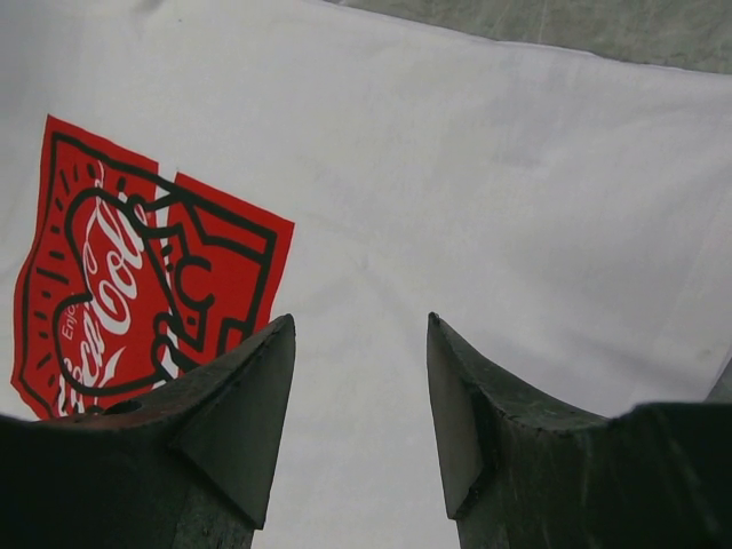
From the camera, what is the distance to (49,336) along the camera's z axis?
0.39 m

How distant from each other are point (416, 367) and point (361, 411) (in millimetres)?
46

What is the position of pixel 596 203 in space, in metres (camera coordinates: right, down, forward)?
(0.099, -0.031, 0.200)

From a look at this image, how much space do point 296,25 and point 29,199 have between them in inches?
11.66

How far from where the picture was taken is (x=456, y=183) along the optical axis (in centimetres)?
22.6

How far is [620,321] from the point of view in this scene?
0.20 meters

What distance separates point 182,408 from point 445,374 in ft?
0.19

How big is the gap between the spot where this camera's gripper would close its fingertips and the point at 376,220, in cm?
10.8

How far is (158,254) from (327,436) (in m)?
0.18

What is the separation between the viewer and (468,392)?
8.4 cm

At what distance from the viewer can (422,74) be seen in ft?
0.75

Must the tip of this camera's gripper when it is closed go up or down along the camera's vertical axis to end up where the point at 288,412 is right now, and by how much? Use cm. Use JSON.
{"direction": "down", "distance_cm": 7.1}

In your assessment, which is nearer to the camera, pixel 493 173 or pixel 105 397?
pixel 493 173

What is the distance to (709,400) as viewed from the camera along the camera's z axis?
190 mm

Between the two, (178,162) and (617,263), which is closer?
(617,263)

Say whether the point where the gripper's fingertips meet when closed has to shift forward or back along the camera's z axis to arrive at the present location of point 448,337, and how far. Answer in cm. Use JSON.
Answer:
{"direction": "back", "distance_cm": 3.0}

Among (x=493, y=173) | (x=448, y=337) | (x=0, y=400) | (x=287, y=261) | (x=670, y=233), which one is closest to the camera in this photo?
(x=448, y=337)

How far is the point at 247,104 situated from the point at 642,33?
210 mm

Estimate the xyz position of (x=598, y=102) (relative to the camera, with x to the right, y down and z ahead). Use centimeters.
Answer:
(9.8, -7.5, 19.6)

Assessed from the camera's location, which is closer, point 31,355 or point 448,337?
point 448,337

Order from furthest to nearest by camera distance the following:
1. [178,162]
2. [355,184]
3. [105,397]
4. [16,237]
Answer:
[16,237]
[105,397]
[178,162]
[355,184]

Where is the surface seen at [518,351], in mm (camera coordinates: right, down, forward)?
(71, 39, 222)

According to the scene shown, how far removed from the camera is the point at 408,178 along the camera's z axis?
0.24m

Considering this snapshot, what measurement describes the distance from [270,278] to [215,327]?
0.197 feet

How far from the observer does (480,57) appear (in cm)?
21.5

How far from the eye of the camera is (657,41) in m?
0.18

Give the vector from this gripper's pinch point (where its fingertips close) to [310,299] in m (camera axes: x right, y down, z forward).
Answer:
(-0.033, -0.002, 0.121)
